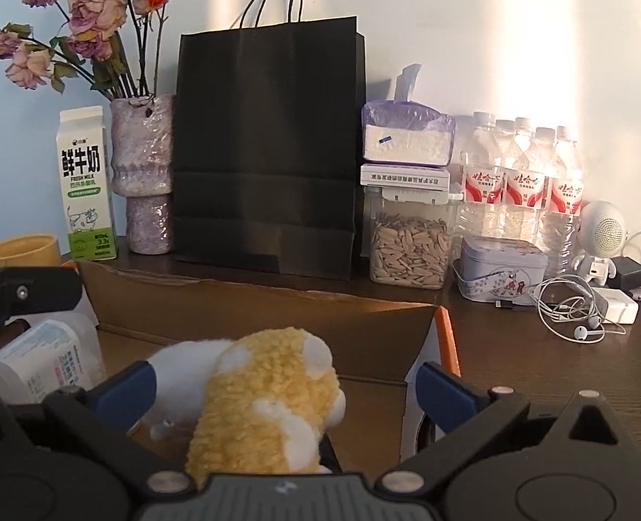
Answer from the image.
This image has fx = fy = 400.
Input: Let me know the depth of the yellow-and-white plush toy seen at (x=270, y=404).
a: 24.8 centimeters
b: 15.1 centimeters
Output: b
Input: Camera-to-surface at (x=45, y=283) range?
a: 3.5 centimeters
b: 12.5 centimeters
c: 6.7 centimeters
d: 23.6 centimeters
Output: b
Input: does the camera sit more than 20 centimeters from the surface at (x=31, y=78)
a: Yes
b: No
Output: a
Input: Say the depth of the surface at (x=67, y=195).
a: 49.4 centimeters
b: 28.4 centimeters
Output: a
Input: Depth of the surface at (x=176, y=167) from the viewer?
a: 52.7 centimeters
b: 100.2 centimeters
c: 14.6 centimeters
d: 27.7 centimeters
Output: a
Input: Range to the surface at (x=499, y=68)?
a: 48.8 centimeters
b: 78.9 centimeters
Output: a
